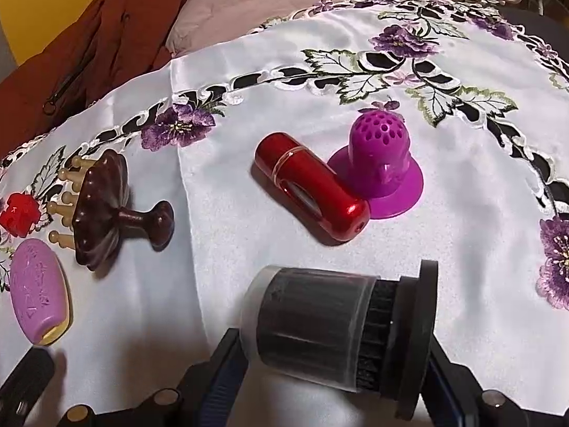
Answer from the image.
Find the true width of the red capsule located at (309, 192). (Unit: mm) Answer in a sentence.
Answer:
To grasp the red capsule located at (309, 192), the gripper must open about 25 mm.
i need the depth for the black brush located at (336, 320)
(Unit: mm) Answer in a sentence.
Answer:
The camera sees the black brush located at (336, 320) at a depth of 98 mm.
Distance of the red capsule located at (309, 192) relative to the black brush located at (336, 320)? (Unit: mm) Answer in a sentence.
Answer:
From the black brush located at (336, 320) to the red capsule located at (309, 192) it is 76 mm.
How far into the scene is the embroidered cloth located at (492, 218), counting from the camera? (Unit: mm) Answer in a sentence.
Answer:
The z-distance from the camera to the embroidered cloth located at (492, 218) is 162 mm.
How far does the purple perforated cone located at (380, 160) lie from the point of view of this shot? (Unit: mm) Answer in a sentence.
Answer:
The purple perforated cone located at (380, 160) sits 148 mm from the camera.
